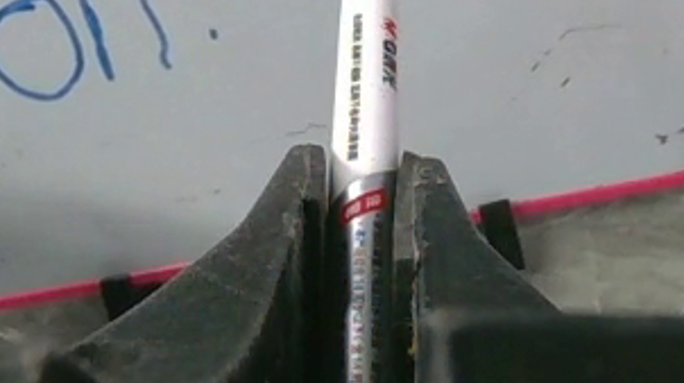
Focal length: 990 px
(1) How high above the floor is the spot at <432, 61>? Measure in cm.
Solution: Relative to the floor, the height of the spot at <432, 61> is 8 centimeters.
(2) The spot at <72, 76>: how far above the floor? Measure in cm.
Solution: Measured up from the floor, the spot at <72, 76> is at 10 centimeters.
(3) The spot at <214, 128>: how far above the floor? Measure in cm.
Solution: The spot at <214, 128> is 7 centimeters above the floor.
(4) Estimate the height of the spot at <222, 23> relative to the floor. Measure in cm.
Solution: Measured up from the floor, the spot at <222, 23> is at 11 centimeters.
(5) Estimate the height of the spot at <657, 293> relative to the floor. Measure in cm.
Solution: Relative to the floor, the height of the spot at <657, 293> is 0 centimeters.
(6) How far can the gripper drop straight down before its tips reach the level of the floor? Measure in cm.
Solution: To bring its tips level with the floor, the hand must descend 27 centimeters.
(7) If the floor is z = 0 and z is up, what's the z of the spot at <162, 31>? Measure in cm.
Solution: Measured up from the floor, the spot at <162, 31> is at 11 centimeters.
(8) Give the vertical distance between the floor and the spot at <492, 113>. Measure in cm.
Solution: Measured up from the floor, the spot at <492, 113> is at 6 centimeters.
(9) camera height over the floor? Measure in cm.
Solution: The lens's height over the floor is 40 centimeters.
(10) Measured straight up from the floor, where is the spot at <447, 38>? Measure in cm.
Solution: Measured up from the floor, the spot at <447, 38> is at 9 centimeters.
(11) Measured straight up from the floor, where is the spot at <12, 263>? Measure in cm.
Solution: The spot at <12, 263> is 4 centimeters above the floor.
